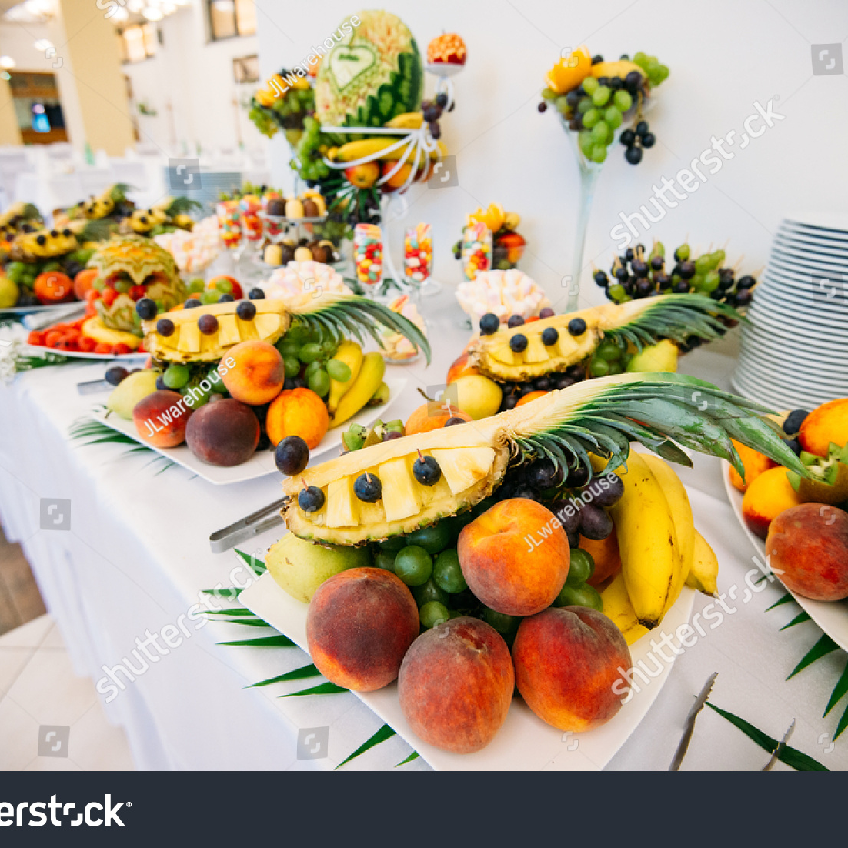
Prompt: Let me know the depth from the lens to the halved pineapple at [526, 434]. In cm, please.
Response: 44.6 centimeters

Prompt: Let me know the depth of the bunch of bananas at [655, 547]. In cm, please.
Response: 44.0 centimeters

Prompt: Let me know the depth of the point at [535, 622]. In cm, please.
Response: 39.6 centimeters

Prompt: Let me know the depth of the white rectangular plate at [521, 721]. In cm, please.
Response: 38.8 centimeters

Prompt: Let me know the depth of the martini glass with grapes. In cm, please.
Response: 86.1 centimeters

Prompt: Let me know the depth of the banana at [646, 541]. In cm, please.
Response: 44.6 centimeters

